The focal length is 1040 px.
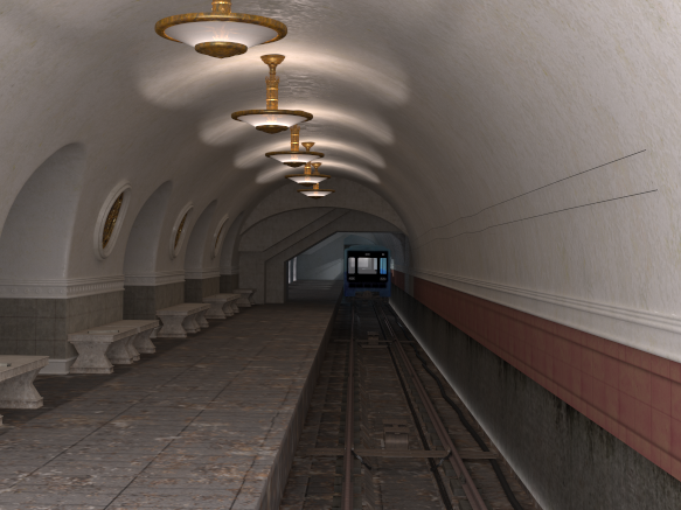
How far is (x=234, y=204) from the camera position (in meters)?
27.2

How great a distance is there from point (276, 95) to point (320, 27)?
77.4 inches

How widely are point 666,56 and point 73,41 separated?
586 cm

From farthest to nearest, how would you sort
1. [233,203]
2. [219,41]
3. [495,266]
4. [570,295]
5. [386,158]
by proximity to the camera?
[233,203], [386,158], [495,266], [570,295], [219,41]

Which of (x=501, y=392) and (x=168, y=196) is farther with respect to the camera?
(x=168, y=196)

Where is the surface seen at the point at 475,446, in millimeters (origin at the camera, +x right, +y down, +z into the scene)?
(1842, 2610, 14400)

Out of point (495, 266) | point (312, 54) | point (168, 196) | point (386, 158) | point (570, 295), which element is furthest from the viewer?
point (386, 158)

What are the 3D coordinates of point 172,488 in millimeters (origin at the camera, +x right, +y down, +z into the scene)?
(-1120, 1552, 6912)

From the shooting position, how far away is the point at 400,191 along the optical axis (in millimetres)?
25069

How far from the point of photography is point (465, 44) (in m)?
8.53

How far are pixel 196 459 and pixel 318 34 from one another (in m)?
5.16

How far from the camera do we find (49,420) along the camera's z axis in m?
9.58

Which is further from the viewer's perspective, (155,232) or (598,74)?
(155,232)

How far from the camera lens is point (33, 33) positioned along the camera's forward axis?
847cm

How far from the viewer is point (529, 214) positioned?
10.3 metres

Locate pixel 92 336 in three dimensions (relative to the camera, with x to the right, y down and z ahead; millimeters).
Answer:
(-3221, 1064, 13382)

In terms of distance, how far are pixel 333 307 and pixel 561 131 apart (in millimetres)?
24169

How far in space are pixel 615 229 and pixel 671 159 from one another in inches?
62.7

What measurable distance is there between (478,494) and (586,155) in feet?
14.5

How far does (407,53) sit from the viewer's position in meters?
10.4

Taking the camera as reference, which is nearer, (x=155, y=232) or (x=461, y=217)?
(x=461, y=217)

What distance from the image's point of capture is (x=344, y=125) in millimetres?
18542

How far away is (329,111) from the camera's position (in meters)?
17.1
